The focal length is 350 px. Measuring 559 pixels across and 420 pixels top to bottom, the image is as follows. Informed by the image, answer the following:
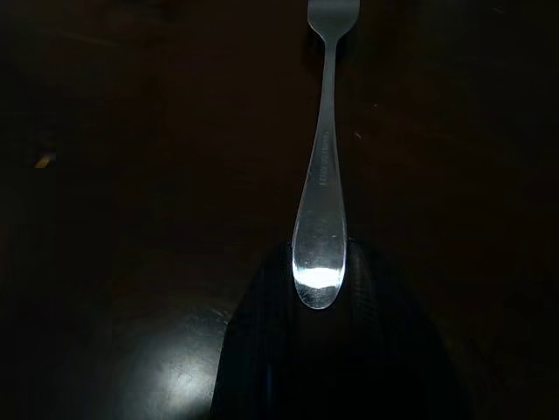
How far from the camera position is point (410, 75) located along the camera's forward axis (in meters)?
0.129

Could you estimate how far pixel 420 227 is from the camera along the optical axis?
10.9cm

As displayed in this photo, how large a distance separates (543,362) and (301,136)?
0.310ft

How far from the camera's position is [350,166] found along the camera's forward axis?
0.377 ft

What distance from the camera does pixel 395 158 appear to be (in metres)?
0.117

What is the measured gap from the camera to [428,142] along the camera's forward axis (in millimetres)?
120

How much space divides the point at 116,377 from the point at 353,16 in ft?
0.477

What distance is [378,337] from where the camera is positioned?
75 mm

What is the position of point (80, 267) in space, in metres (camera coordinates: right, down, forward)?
(-0.059, 0.018, 0.106)

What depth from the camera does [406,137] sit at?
120 millimetres

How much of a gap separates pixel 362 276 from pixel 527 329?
0.054 m

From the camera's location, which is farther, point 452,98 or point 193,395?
point 452,98

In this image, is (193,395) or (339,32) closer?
(193,395)

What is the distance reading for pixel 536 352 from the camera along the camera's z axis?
0.326ft

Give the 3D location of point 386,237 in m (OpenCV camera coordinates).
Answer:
(0.032, 0.009, 0.108)

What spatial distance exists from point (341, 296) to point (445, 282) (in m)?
0.030

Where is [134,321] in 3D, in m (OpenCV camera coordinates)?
(-0.041, 0.032, 0.100)

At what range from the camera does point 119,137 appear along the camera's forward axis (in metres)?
0.121

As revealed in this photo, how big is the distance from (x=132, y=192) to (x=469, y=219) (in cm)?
10.6
